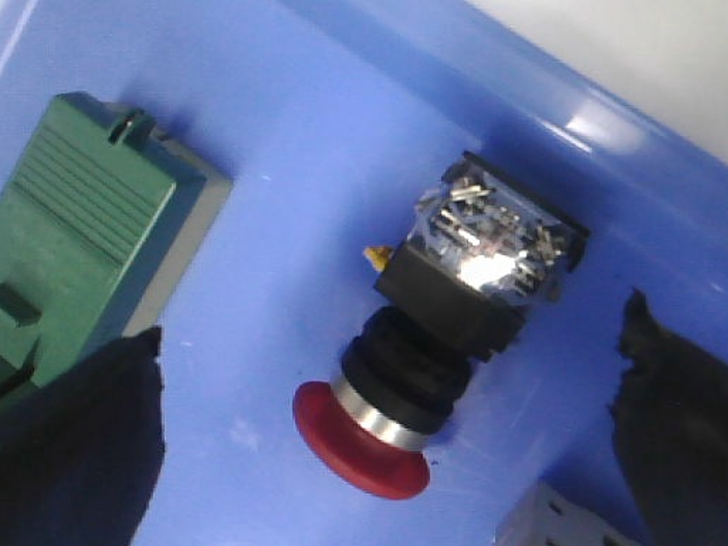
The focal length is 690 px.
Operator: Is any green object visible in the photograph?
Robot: Yes, there is one.
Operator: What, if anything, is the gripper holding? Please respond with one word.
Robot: Nothing
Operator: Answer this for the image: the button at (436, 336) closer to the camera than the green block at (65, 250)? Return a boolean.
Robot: true
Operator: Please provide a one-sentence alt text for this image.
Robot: A red-capped push button lies in a blue container near a green object, between two dark gripper fingers.
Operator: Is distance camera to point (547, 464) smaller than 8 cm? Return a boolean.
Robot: false
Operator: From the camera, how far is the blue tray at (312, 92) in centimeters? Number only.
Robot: 19.4
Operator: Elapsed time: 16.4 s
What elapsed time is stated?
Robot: 16.4 s
